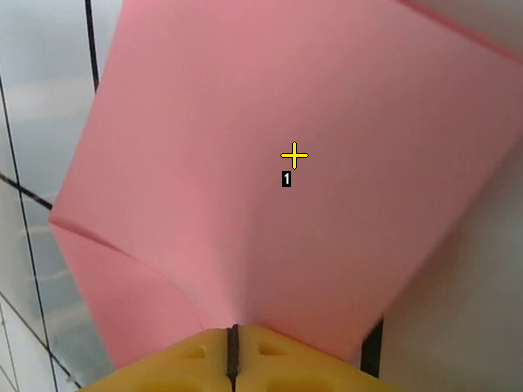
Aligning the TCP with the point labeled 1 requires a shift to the right.
